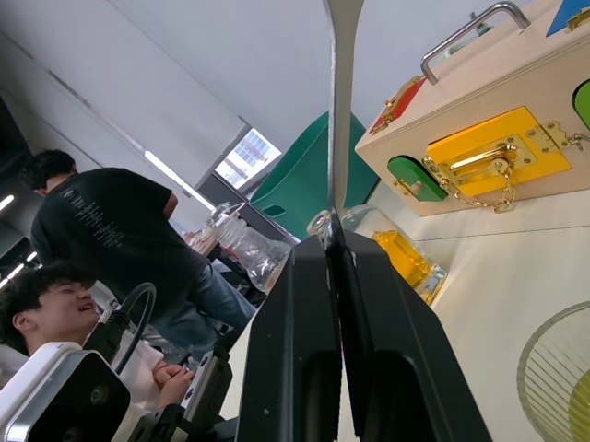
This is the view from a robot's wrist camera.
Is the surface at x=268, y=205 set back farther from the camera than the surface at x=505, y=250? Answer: Yes.
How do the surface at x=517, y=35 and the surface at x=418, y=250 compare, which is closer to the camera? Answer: The surface at x=517, y=35.
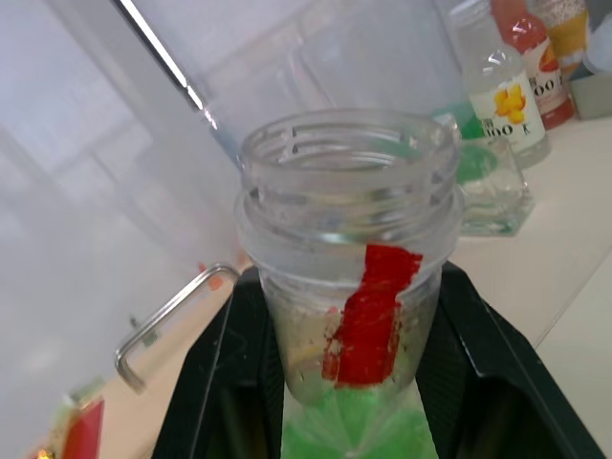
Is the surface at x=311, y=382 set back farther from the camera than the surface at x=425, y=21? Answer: No.
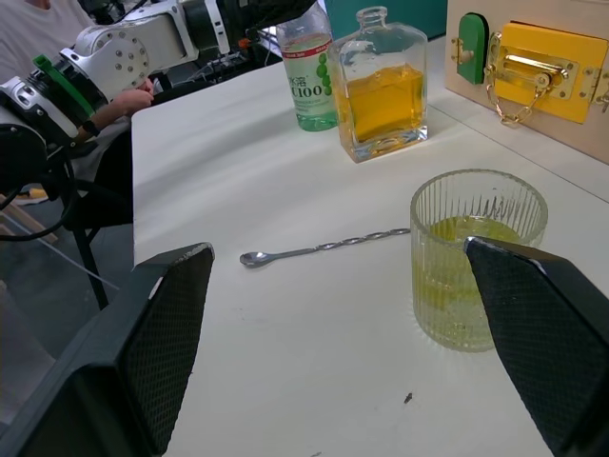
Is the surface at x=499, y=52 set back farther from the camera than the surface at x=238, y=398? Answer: Yes.
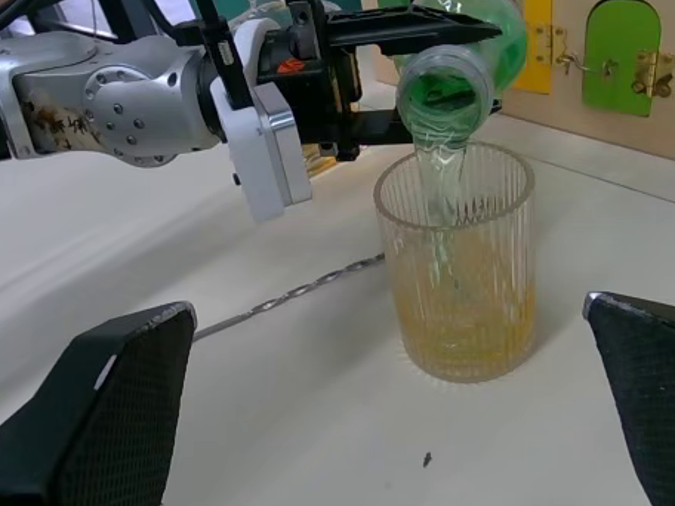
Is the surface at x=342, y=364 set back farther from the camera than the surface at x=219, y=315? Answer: No.
